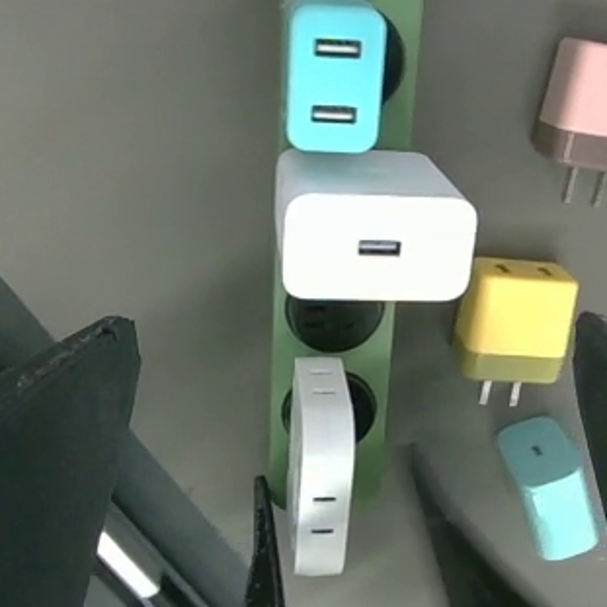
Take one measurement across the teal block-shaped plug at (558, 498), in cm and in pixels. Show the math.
Real size ≈ 5.8 cm
Edges: (529, 421), (579, 554)
Size in the image = sqrt((579 - 529)^2 + (554 - 421)^2) = 142 px
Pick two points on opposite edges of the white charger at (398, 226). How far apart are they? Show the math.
Real size ≈ 5.5 cm
Edges: (278, 226), (475, 226)
Size in the image = 475 - 278 = 197 px
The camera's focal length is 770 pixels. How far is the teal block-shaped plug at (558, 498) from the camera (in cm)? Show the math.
Distance from the camera = focal length * real size / size in the image = 770 * 5.8 / 142 = 31.5 cm
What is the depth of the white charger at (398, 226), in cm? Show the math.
Distance from the camera = focal length * real size / size in the image = 770 * 5.5 / 197 = 21.5 cm
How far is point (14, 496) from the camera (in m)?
0.096
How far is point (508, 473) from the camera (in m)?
0.326
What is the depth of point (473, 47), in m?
0.287
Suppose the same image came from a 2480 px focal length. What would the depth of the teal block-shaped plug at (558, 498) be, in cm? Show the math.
Distance from the camera = focal length * real size / size in the image = 2480 * 5.8 / 142 = 101.3 cm
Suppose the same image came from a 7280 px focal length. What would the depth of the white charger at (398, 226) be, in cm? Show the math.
Distance from the camera = focal length * real size / size in the image = 7280 * 5.5 / 197 = 203.2 cm
